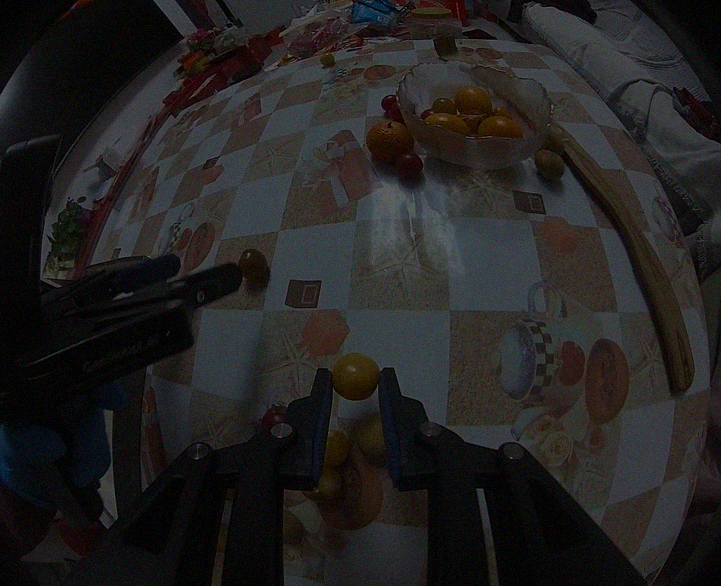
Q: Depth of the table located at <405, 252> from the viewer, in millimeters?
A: about 174 mm
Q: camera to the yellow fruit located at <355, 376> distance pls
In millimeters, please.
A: about 111 mm
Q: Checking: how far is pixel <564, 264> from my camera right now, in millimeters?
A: about 142 mm
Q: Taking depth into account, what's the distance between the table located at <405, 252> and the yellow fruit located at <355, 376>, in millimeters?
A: about 95 mm
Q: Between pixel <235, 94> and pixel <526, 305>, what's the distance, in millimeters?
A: about 527 mm
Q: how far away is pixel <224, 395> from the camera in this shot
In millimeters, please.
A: about 180 mm
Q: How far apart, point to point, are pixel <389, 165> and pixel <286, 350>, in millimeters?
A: about 160 mm
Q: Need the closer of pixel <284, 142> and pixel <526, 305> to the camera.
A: pixel <526, 305>
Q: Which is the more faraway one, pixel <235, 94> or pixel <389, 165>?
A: pixel <235, 94>
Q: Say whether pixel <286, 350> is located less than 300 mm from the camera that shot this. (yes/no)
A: yes
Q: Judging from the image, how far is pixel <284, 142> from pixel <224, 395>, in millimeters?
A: about 247 mm
